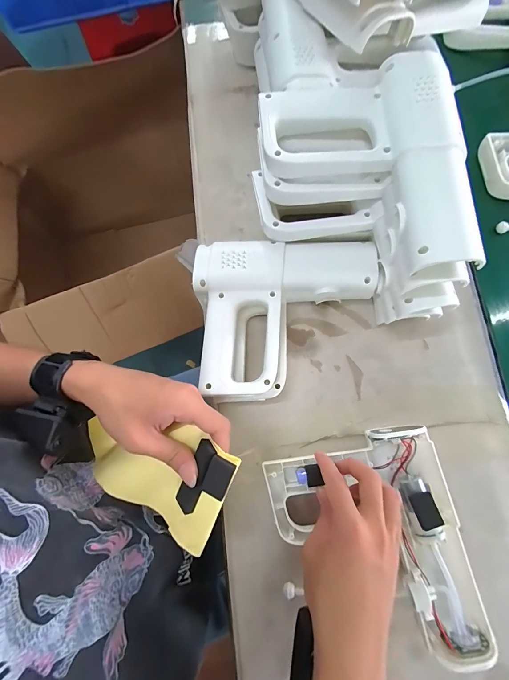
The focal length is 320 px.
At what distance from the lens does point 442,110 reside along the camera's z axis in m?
0.274

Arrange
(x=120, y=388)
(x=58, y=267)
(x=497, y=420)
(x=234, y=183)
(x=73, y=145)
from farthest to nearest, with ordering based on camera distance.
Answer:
(x=58, y=267) → (x=73, y=145) → (x=234, y=183) → (x=497, y=420) → (x=120, y=388)

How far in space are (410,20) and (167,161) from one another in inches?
37.47

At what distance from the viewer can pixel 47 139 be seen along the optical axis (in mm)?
877

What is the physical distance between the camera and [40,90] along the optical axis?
0.732 metres

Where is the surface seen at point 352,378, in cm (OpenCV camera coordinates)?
(11.9, 4.7, 38.3)

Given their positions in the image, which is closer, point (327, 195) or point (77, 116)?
point (327, 195)

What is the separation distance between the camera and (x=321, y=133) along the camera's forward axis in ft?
1.046

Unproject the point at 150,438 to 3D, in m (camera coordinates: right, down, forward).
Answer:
(-0.087, 0.082, 0.262)

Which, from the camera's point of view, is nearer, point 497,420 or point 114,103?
point 497,420

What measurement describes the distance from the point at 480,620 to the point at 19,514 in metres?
0.421

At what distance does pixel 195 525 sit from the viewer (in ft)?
0.896

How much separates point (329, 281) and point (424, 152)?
140 millimetres

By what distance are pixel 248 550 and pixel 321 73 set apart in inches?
19.90

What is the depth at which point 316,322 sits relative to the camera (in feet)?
1.308

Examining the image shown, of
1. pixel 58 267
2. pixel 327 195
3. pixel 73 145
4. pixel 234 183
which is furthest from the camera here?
pixel 58 267

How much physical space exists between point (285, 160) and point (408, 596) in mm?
439

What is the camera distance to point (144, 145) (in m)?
1.010

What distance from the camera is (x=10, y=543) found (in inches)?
8.49

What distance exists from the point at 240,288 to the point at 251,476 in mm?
214

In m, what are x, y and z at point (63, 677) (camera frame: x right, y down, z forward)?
(-0.128, 0.226, 0.211)

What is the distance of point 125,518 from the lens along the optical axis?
31.1cm

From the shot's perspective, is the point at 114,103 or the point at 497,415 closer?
the point at 497,415
